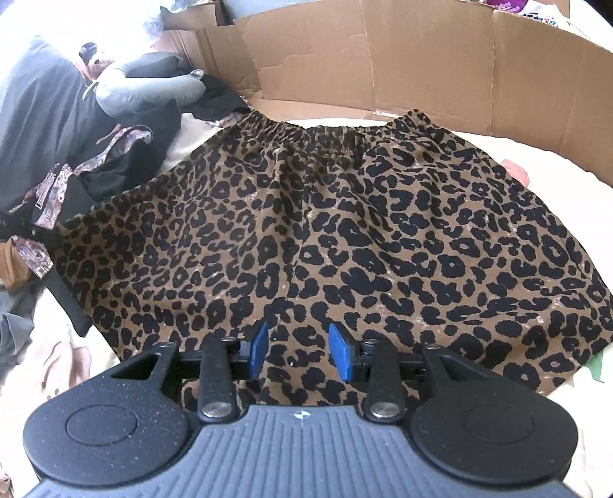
<question>camera to pixel (x=205, y=236) distance pls
I need it in inches.</question>
<answer>about 12.9 inches</answer>
<question>I want to know how far pixel (x=215, y=187) is from the camera. I need it in inches.</question>
<answer>about 14.5 inches</answer>
<question>distance from camera to pixel (x=357, y=105)? I need it in inches.</question>
<answer>about 18.8 inches</answer>
<question>What's the distance to pixel (x=330, y=191) from the camera position? I need it in inches.</question>
<answer>about 12.3 inches</answer>
<question>Pixel (x=201, y=96) — depth? I need it in inches.</question>
<answer>about 21.4 inches</answer>
<question>Could you estimate how far pixel (x=363, y=118) is from the camera? I need it in inches.</question>
<answer>about 18.2 inches</answer>
